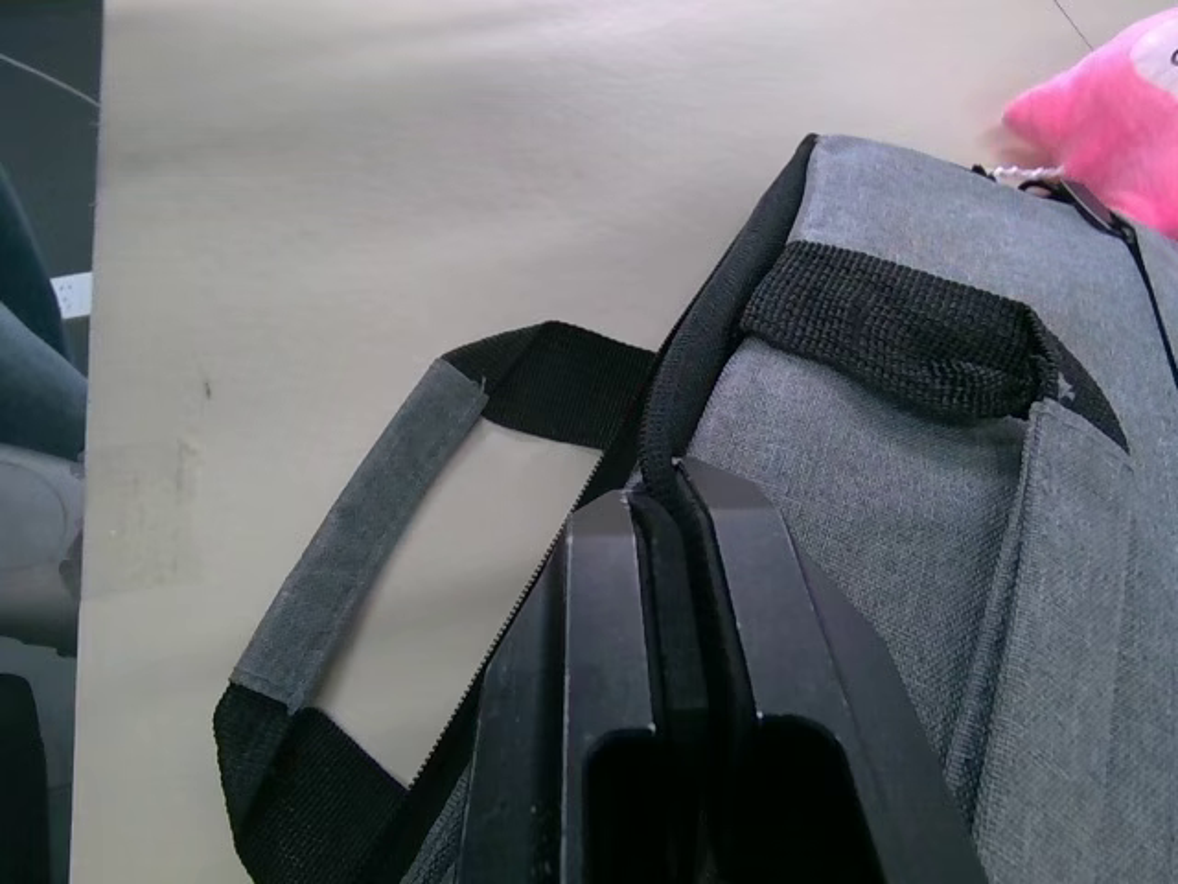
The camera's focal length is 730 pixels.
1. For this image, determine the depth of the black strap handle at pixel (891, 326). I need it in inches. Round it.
5 inches.
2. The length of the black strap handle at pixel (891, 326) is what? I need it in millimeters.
53 millimeters.
